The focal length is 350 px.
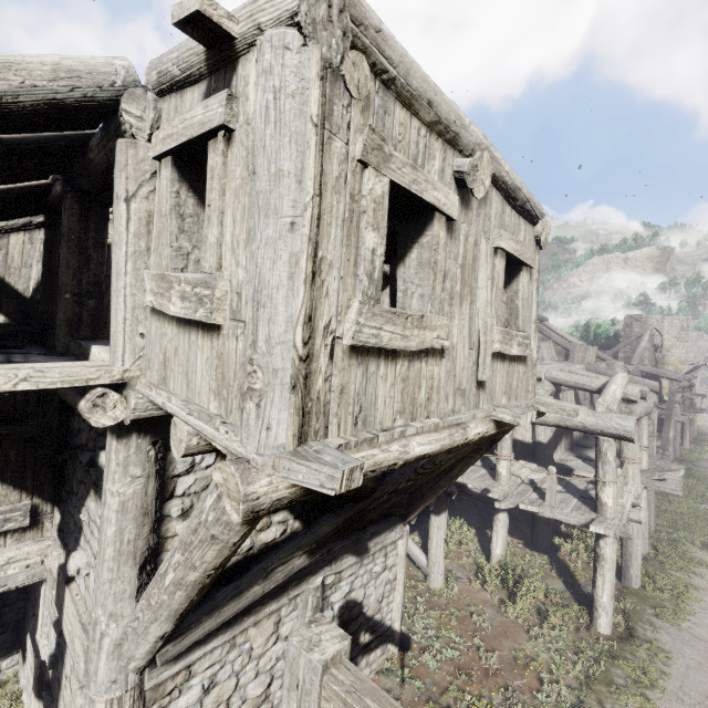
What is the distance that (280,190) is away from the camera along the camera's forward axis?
197cm

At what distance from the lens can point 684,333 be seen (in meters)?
39.7

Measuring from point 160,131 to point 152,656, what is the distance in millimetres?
4778

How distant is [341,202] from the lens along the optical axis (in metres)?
2.30

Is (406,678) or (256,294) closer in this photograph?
(256,294)

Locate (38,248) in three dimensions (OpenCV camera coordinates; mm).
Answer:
(-7120, -2382, 7980)

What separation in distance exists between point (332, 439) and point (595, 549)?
30.3 feet

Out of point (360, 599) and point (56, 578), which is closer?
point (56, 578)

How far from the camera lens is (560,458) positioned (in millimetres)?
12000

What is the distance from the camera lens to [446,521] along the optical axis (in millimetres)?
8961

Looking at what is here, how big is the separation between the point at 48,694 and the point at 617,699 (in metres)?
9.10

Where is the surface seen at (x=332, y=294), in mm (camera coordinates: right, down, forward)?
(-140, -384, 2299)

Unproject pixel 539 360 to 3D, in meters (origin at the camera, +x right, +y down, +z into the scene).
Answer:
(8.36, 0.27, 15.98)

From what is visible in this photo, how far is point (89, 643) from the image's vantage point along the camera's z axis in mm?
3494

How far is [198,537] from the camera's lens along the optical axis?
2.36 meters

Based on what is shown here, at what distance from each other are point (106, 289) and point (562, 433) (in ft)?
48.7

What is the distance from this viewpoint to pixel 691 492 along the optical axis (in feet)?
54.9

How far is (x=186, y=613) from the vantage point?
293 centimetres

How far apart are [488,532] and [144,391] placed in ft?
38.8

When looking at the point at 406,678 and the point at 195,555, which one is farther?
the point at 406,678

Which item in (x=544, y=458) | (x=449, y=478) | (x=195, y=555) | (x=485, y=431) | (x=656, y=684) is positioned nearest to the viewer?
(x=195, y=555)

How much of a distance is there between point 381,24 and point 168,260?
236 cm

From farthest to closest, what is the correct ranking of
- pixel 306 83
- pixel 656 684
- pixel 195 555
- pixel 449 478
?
pixel 656 684 → pixel 449 478 → pixel 195 555 → pixel 306 83
